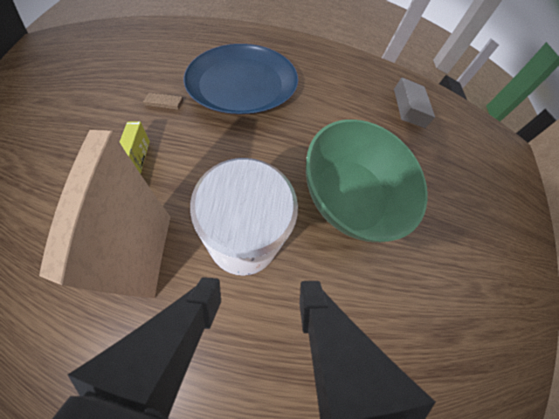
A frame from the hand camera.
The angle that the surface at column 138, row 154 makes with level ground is 90°.
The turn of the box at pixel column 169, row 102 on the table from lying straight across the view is 11°.
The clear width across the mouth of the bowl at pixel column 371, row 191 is 0.140 m.
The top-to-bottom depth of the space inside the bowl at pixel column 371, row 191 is 0.053 m.
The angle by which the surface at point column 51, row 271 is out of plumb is 90°.
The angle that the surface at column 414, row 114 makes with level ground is 89°.
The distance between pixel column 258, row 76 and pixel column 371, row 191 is 0.242 m.
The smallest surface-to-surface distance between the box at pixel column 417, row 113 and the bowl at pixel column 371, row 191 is 0.123 m.
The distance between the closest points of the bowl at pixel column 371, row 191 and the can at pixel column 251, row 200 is 0.034 m.
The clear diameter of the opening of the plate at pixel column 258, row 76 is 0.166 m.
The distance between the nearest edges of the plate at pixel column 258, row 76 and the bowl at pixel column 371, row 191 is 0.083 m.
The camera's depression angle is 67°.
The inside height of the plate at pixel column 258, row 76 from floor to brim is 0.018 m.
